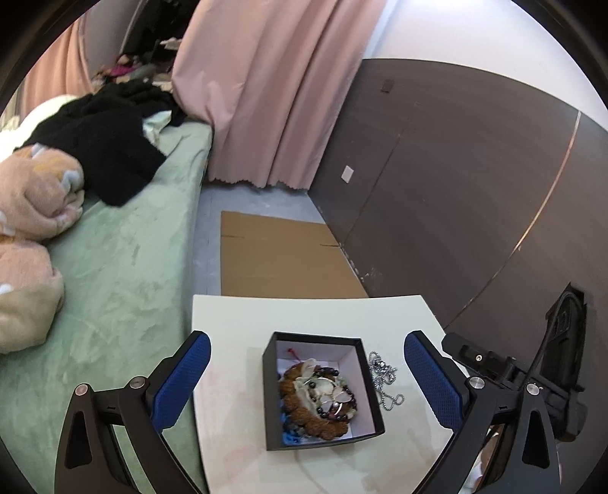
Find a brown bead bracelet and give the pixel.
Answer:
(300,412)

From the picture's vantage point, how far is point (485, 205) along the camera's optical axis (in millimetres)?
574

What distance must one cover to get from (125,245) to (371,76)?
1.539m

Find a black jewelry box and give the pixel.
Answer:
[374, 426]

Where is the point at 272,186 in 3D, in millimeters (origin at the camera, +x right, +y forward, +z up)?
(-247, 1666, 578)

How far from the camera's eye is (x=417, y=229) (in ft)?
2.775

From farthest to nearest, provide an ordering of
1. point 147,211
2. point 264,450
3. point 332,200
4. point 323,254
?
point 332,200 > point 323,254 > point 147,211 > point 264,450

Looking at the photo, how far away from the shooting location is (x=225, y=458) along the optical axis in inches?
5.92

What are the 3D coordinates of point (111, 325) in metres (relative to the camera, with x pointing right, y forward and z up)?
(-0.225, 0.194, -0.070)

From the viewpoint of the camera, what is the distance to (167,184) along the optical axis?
46.1cm

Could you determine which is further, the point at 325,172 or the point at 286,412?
the point at 325,172

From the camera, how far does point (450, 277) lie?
2.308 ft

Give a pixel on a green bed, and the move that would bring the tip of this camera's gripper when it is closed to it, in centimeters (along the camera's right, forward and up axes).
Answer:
[114,266], offset (-27.4, 12.2, 3.2)

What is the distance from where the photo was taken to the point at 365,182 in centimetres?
114.7

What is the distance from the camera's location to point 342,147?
135.1cm

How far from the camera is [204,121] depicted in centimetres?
96.3

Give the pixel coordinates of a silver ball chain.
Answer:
[384, 380]

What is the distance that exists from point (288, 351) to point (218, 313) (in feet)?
0.331

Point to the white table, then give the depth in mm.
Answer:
(236, 327), 268 mm

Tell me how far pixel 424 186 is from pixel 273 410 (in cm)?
92.3

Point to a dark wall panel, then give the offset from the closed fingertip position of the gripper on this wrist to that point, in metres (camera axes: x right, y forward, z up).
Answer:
(456,190), offset (0.537, 0.546, 0.297)

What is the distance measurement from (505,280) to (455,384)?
703mm

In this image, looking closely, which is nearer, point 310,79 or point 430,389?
point 430,389
